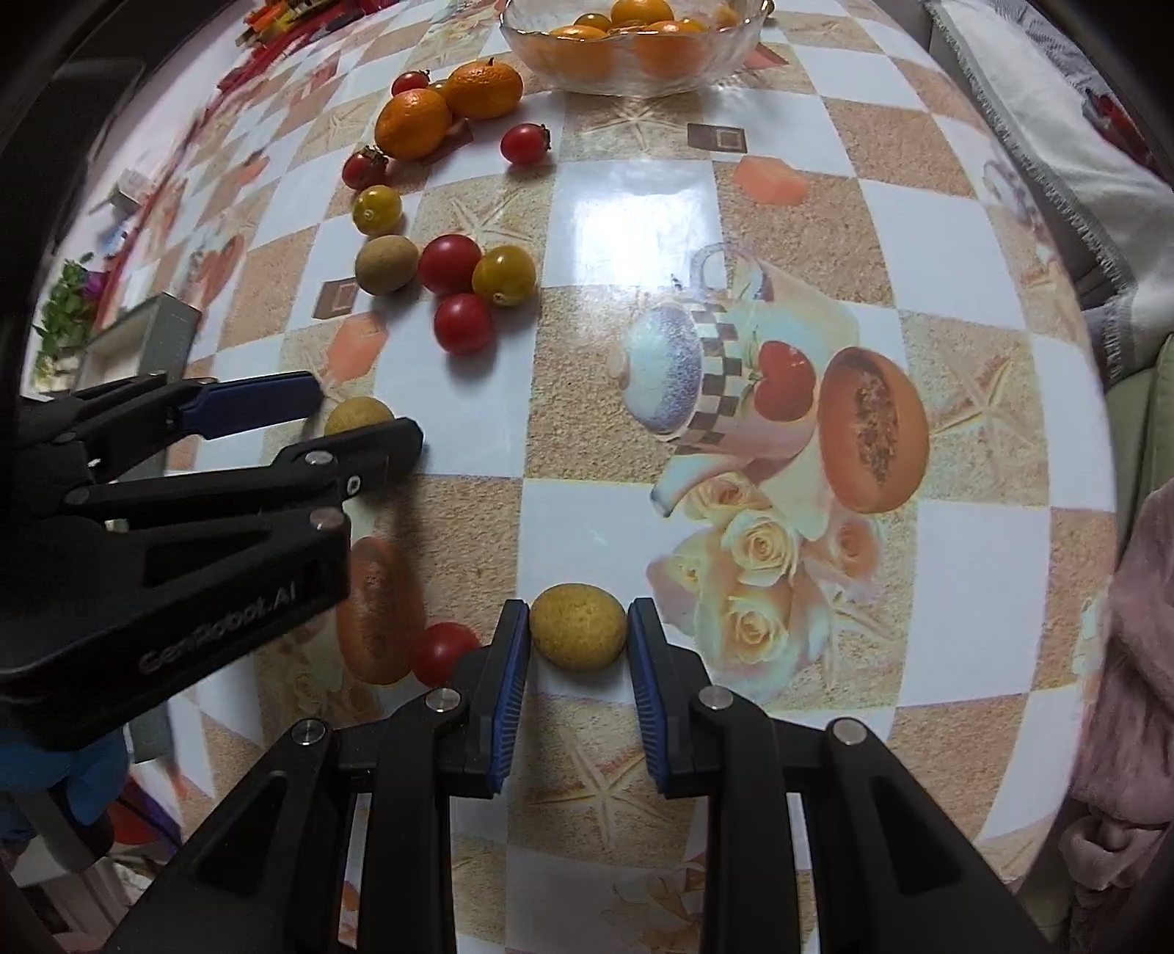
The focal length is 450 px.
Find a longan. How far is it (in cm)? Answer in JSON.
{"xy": [579, 624], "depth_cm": 11.0}
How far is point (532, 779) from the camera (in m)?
0.130
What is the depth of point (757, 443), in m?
0.126
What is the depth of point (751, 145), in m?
0.134
